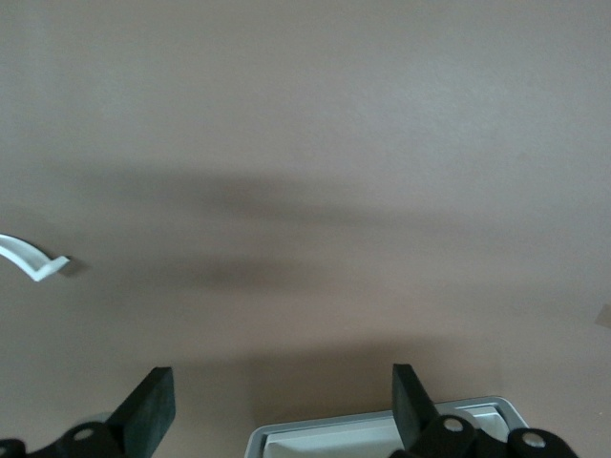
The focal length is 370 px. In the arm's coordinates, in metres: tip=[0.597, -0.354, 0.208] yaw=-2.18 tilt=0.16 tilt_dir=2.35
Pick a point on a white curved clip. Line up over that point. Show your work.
White curved clip: pixel (29, 258)
Going straight down, the gripper lands at: (304, 243)
Gap right in the image ≈ -0.277 m
Gap up in the image ≈ -0.008 m
Image right, in the arm's axes = (cos(yaw), sin(yaw)) = (cos(-2.18), sin(-2.18)) = (-0.572, -0.820)
Image up, in the arm's axes = (-sin(yaw), cos(yaw)) = (0.820, -0.572)
Move = gap right · image right + gap up · image up = -0.277 · (-0.572, -0.820) + (-0.008) · (0.820, -0.572) = (0.152, 0.232) m
New position = tip + move = (0.597, -0.354) + (0.152, 0.232) = (0.749, -0.122) m
Distance to move = √(0.152² + 0.232²) = 0.277 m
Lined up to begin with (within 0.02 m)? 0.277 ≥ 0.02, so no
